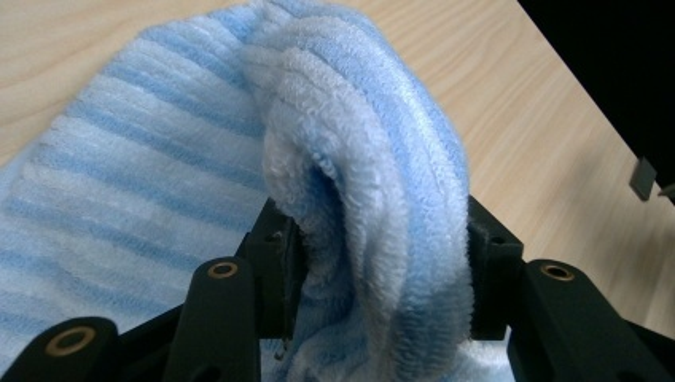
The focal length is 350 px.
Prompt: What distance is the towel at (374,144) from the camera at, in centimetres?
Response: 7.7cm.

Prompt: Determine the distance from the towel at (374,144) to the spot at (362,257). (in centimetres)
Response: 2.5cm.

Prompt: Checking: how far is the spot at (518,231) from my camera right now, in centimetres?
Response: 22.7cm.

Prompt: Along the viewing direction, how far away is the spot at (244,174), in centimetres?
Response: 14.8cm.

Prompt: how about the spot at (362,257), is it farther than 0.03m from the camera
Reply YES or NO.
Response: YES.

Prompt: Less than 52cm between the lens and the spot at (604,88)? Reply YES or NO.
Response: YES.

